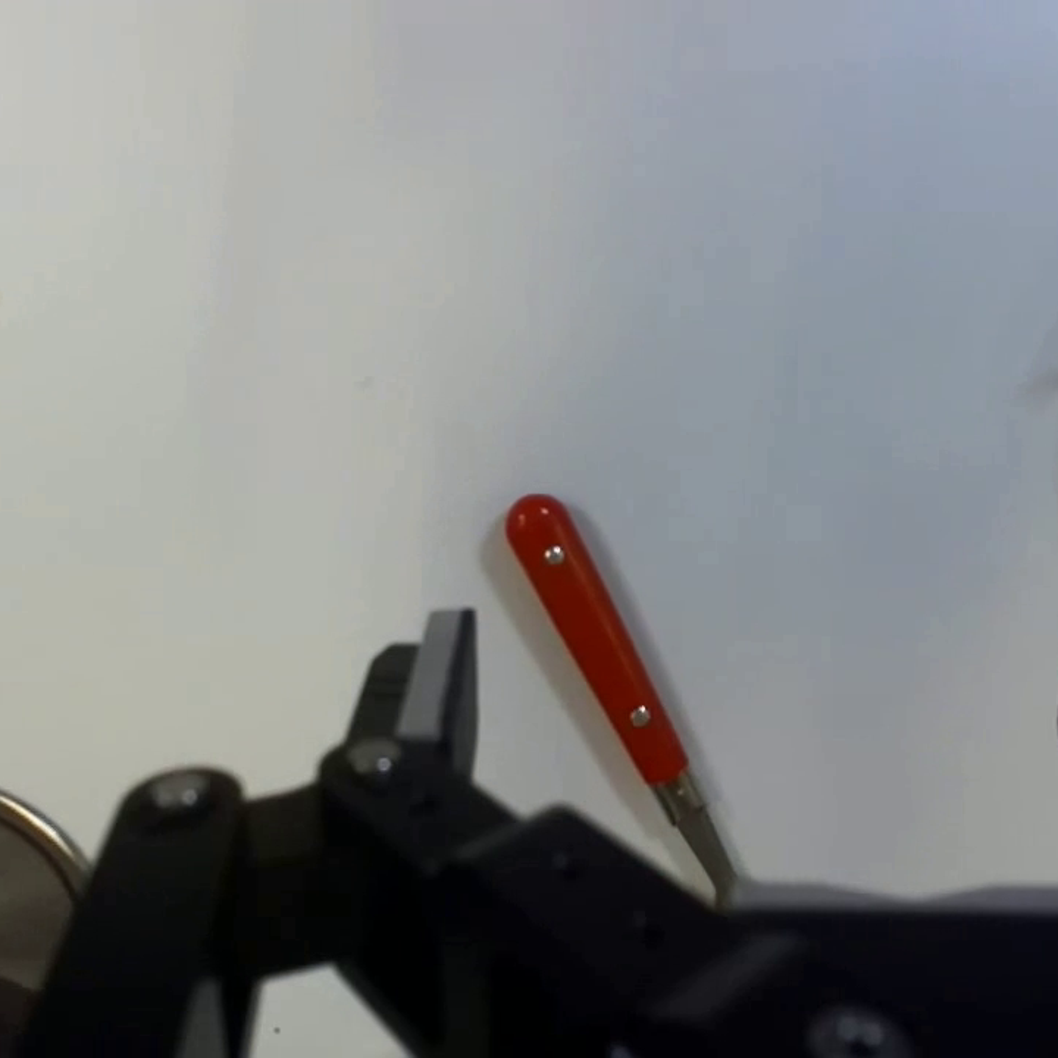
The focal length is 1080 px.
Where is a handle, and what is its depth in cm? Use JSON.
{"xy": [540, 531], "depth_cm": 28.2}
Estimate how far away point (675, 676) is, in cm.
30.1
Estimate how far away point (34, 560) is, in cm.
28.9
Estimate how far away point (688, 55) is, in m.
0.275
